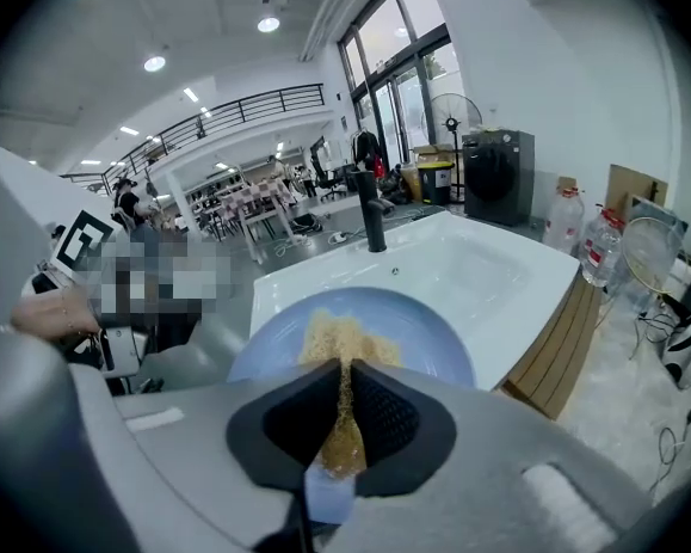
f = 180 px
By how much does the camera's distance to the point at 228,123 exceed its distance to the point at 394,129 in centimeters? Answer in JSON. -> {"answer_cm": 55}
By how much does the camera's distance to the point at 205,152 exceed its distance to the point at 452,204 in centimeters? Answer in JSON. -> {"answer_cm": 165}
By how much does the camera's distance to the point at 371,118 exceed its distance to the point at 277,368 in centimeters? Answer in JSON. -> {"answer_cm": 339}
